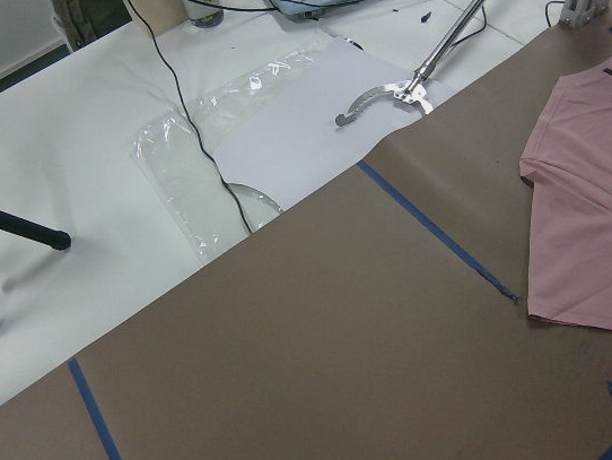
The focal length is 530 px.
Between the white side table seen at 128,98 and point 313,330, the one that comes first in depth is point 313,330.
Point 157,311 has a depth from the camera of fifty-nine centimetres.
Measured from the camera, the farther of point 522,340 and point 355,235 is point 355,235.
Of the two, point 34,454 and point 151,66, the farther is point 151,66.
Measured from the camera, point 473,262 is fifty-six centimetres away.
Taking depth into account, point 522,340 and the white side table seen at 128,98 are seventy-eight centimetres apart.
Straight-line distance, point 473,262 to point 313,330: nineteen centimetres.
